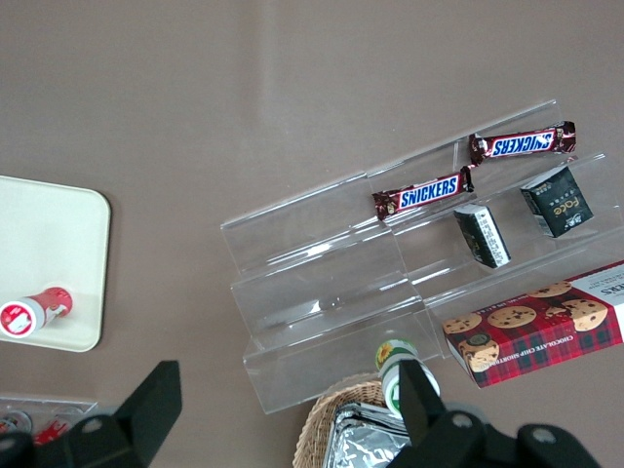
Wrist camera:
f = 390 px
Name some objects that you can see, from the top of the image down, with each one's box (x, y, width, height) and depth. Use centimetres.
- clear plastic organizer: [221, 100, 403, 312], 57.1 cm
- clear plastic container: [369, 100, 200, 126], 55.9 cm
- Snickers candy bar: [469, 121, 107, 45], 53.0 cm
- clear plastic container: [393, 154, 231, 150], 58.1 cm
- Snickers candy bar: [372, 166, 102, 54], 51.4 cm
- small black box: [521, 166, 72, 72], 47.0 cm
- clear plastic container: [221, 173, 155, 106], 57.3 cm
- small black box: [454, 204, 57, 64], 46.6 cm
- clear plastic container: [232, 226, 186, 123], 53.8 cm
- wicker basket: [292, 379, 93, 89], 56.8 cm
- silver foil package: [323, 403, 87, 65], 52.7 cm

